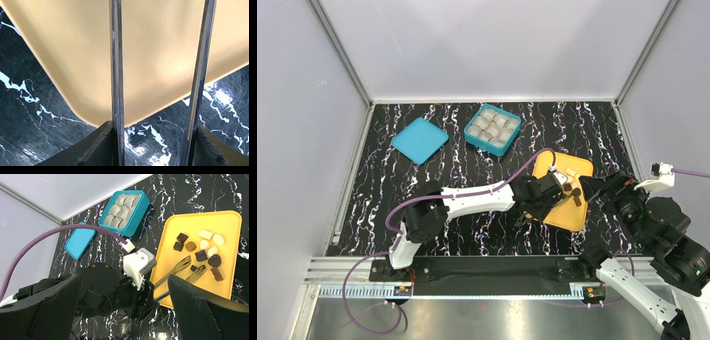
Q: Tell me if the tool tip is pointed at the tray near (157, 3) with no more than 4 cm of miss.
(A) No
(B) Yes
A: (B) Yes
Q: How much distance separates the camera from the tray near (157, 3)?
(A) 91 cm
(B) 54 cm
(C) 18 cm
(D) 31 cm
A: (C) 18 cm
